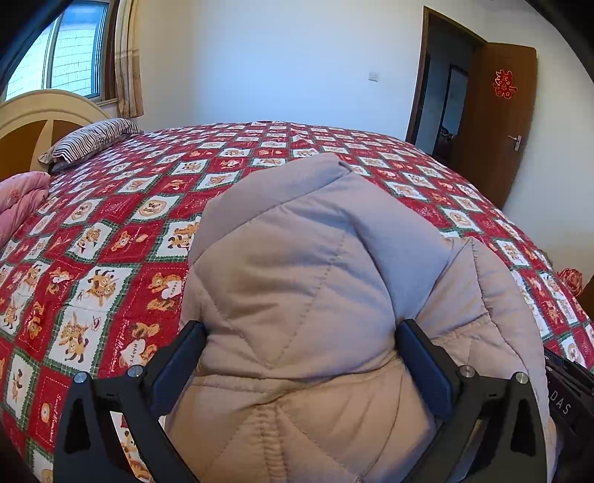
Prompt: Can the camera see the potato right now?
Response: no

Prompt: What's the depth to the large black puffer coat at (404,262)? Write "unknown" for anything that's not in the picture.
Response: unknown

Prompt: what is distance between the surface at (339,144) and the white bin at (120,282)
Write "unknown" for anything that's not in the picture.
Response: unknown

Prompt: Checking: how far is the surface at (225,70) from my camera right now?
Response: 136.0 cm

Prompt: What distance separates the surface at (186,327) from the camera?
Response: 9.2 cm

Prompt: Point to the puffy quilted beige coat, then give the depth in cm. Write "unknown" for anything that's not in the picture.
Response: (308,297), 9.0 cm

